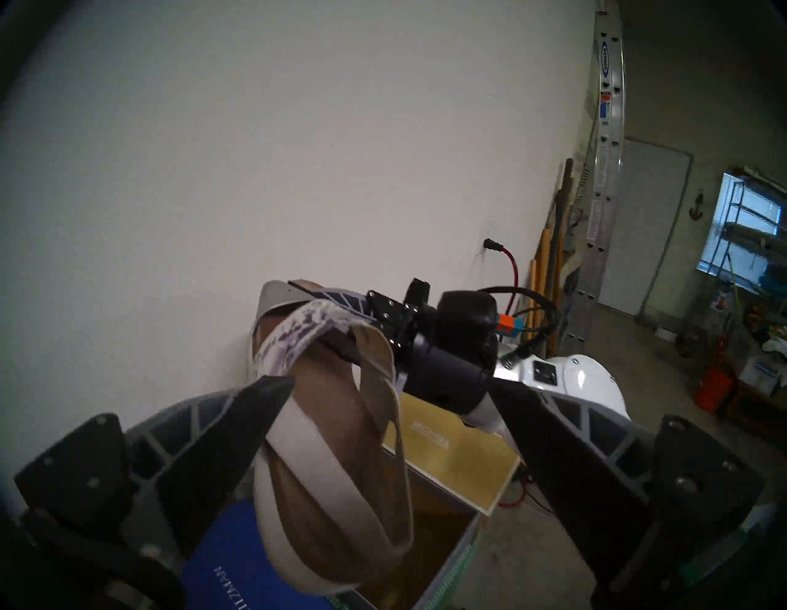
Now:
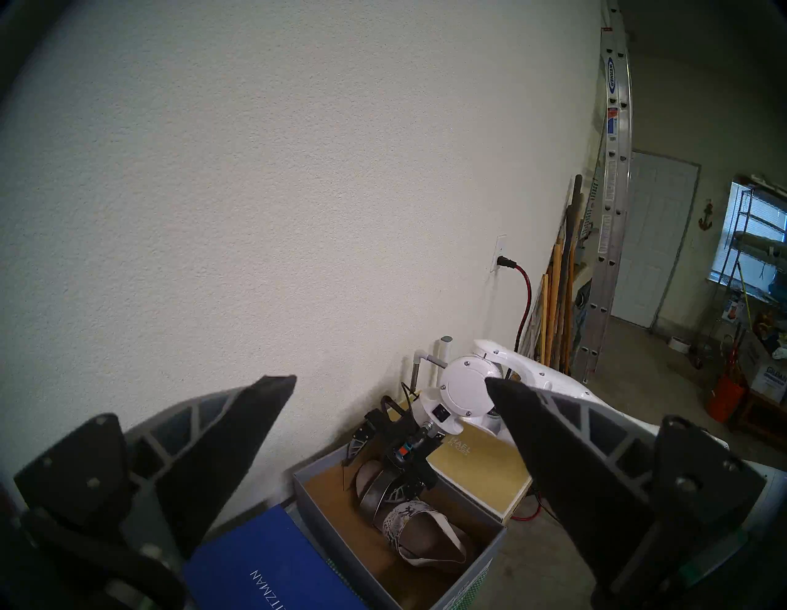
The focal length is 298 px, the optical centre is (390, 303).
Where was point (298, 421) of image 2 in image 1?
hidden
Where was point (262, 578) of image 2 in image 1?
[226, 575]
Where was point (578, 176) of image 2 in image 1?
[569, 160]
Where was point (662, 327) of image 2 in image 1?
[649, 315]
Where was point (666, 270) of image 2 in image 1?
[654, 259]
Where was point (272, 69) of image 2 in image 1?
[230, 26]
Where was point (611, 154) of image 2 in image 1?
[603, 139]
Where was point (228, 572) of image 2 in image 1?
[192, 568]
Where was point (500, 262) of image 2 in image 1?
[486, 245]
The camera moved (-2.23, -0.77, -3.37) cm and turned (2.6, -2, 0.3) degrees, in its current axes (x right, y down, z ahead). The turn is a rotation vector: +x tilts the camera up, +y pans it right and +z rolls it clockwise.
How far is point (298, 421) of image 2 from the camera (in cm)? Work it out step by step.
In image 1: hidden, so can't triangulate
Depth: about 48.3 cm
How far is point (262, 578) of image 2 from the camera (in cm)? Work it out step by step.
In image 1: (226, 575)
Lens distortion: too large to triangulate
Depth: about 30.5 cm
